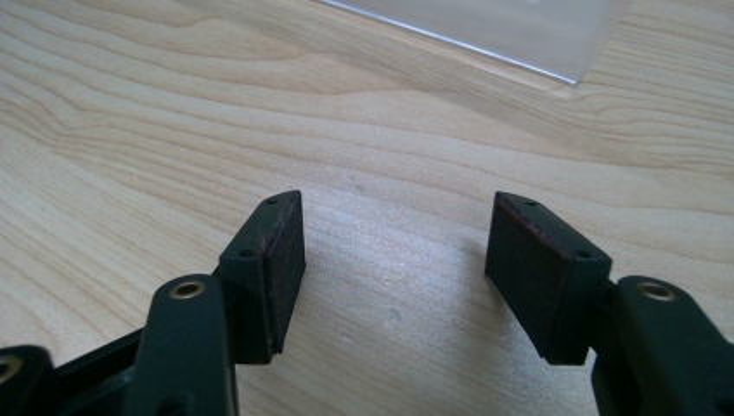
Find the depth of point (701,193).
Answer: 12 cm
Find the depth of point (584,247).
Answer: 7 cm
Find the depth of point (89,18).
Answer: 16 cm
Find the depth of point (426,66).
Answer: 15 cm
